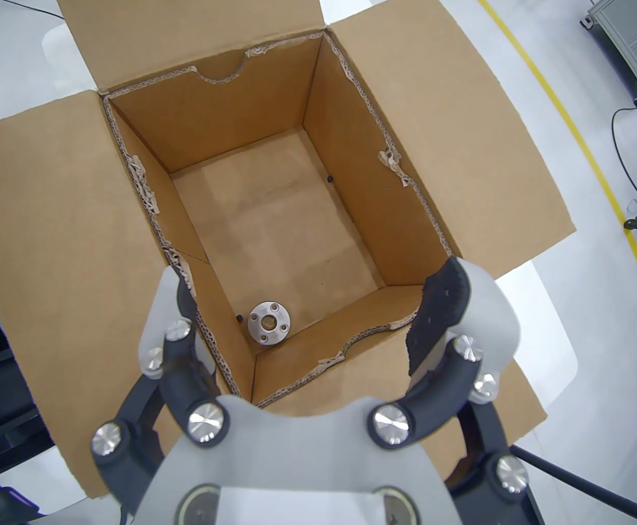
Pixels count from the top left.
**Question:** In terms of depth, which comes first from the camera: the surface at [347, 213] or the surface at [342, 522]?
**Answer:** It looks like the surface at [342, 522] is nearer.

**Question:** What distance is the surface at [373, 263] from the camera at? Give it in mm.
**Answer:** It's about 386 mm away.

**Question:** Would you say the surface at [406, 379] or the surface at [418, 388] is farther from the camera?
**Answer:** That would be the surface at [406, 379].

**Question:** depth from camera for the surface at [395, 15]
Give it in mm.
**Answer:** Roughly 239 mm from the viewpoint.

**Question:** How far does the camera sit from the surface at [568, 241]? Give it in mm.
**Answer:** Its depth is about 1361 mm.

